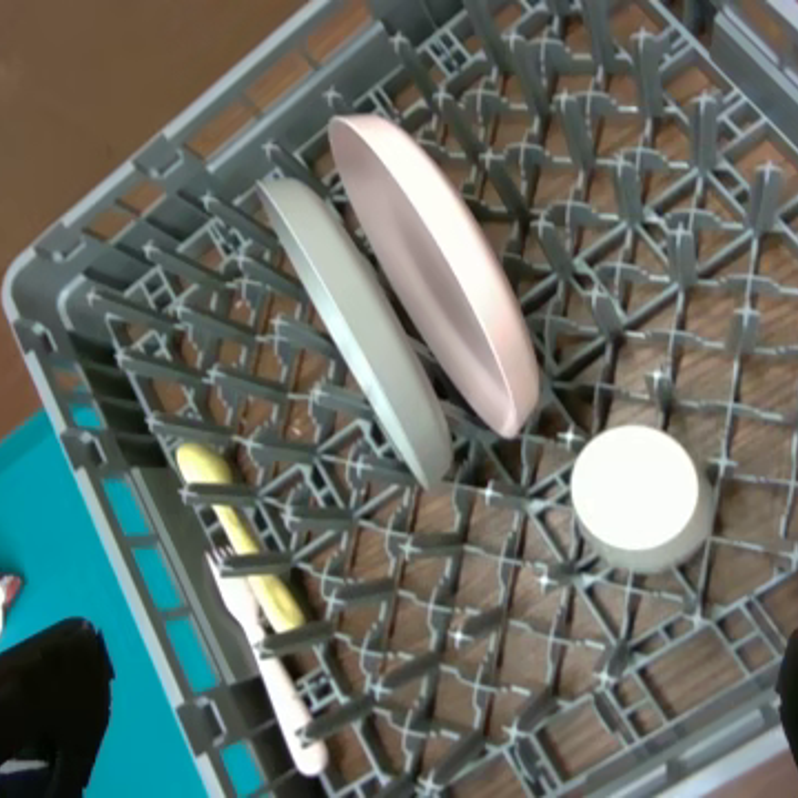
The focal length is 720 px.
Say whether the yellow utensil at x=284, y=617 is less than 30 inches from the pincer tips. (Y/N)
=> Y
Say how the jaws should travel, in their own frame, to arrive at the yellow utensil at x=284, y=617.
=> 4.0 inches to the left / 9.6 inches down / 11.1 inches forward
